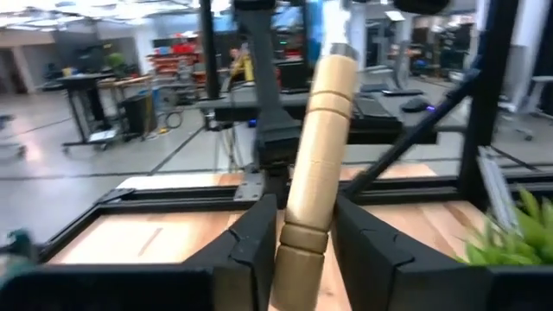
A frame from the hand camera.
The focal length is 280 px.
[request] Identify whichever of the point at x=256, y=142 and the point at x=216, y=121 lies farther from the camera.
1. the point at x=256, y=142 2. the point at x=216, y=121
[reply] 2
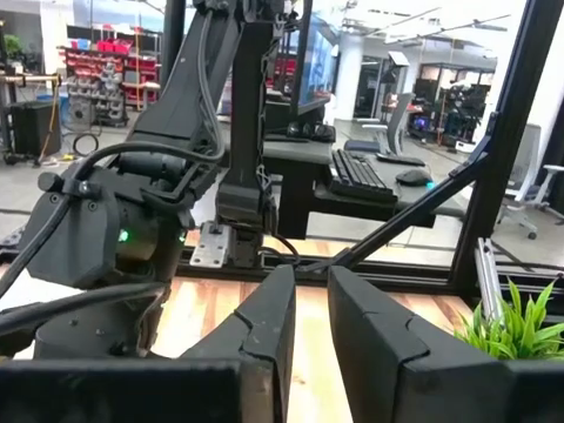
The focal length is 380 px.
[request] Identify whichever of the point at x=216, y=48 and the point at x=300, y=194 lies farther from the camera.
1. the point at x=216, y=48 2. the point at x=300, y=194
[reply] 2
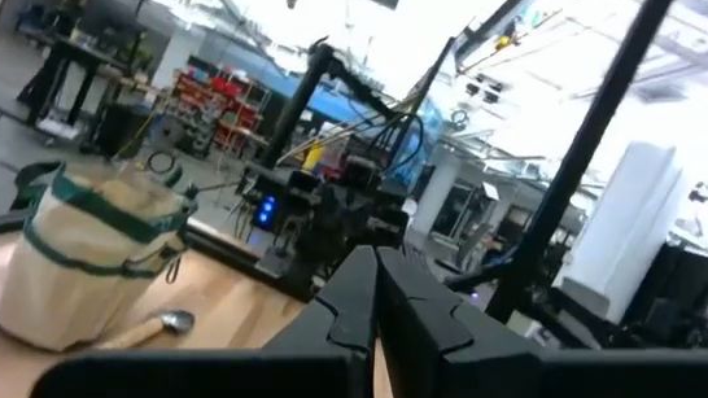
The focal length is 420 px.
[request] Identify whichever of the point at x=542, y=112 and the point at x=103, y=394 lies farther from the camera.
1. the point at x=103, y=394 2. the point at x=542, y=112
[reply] 2
